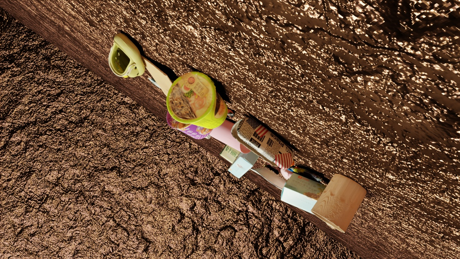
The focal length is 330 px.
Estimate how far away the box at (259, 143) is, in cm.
77.2
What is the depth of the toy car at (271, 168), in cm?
113.2
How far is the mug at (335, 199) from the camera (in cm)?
75.4
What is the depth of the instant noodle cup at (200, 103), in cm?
73.2
